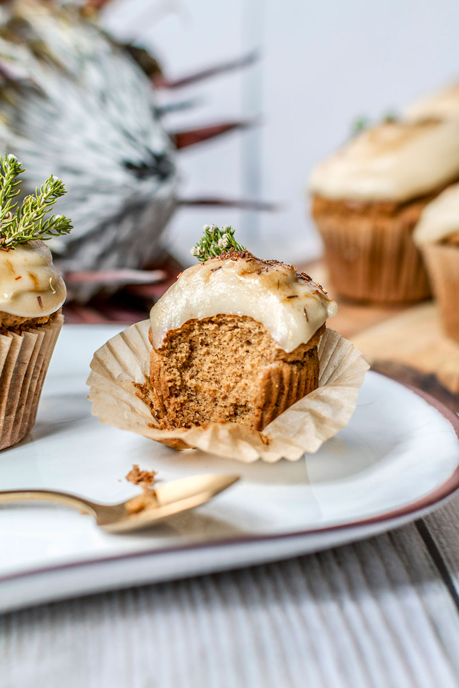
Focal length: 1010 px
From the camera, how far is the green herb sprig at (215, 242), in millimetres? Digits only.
415

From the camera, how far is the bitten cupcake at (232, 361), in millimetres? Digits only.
400

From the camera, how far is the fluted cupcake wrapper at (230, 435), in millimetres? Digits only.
381

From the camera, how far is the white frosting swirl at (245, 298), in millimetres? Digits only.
387

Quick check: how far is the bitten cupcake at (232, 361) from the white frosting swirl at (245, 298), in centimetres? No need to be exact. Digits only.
3

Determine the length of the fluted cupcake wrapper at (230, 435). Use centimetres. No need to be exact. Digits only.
10

